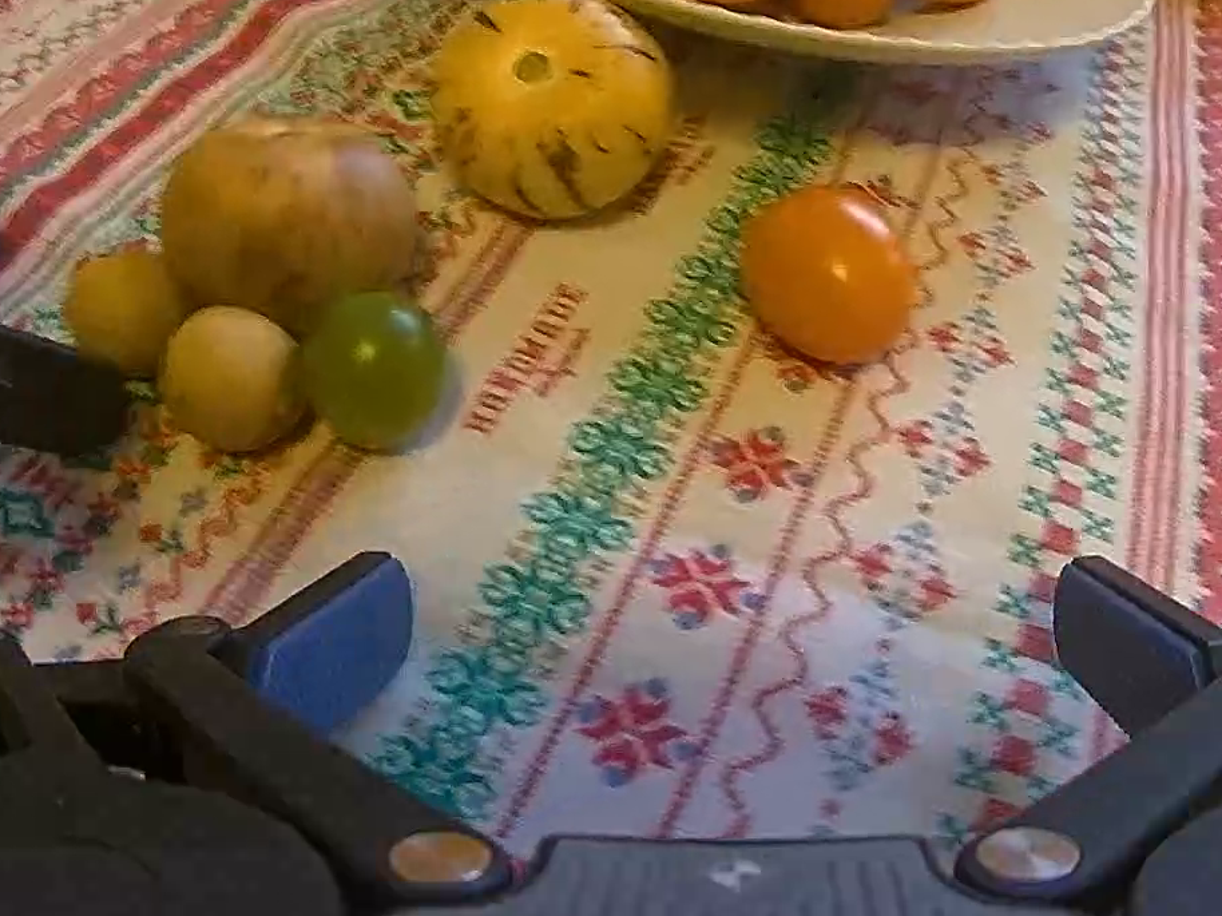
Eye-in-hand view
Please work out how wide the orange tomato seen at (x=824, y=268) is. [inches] 1.2 inches
